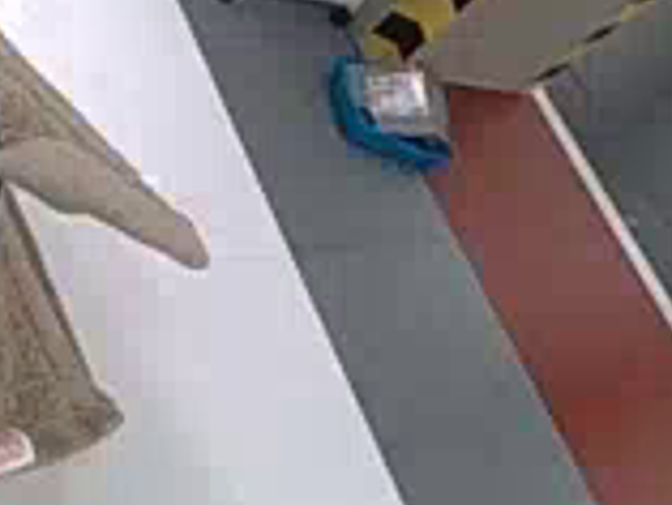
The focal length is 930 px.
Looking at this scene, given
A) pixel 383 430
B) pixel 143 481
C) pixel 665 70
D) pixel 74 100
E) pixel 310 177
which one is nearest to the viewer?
pixel 143 481

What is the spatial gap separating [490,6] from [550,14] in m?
0.259

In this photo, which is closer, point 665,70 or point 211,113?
point 211,113

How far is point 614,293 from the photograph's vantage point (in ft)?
8.533

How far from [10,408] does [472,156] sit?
223.8 centimetres

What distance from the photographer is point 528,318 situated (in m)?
2.224

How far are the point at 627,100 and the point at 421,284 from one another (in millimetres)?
2001

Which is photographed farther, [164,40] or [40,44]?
[164,40]

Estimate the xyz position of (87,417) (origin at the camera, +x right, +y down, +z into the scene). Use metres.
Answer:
(-0.085, 0.056, 0.324)

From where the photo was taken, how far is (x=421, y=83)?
7.006 ft

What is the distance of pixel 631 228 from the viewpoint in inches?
115.76

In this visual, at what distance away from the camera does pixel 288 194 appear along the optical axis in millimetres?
1839

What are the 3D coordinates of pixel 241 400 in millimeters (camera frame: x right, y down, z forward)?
(-38, 58, 378)

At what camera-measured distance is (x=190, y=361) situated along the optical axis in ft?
1.217

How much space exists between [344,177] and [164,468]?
5.522 ft

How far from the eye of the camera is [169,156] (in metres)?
0.420

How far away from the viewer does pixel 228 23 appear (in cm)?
201.4

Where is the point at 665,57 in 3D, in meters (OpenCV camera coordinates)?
(1.559, -0.928, 4.376)

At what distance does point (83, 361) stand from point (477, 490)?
1.533 m

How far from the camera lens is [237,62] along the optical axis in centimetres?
195.9

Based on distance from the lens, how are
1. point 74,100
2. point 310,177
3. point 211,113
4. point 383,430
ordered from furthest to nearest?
point 310,177 → point 383,430 → point 211,113 → point 74,100

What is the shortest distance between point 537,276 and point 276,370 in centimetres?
203.9

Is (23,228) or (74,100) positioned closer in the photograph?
(23,228)
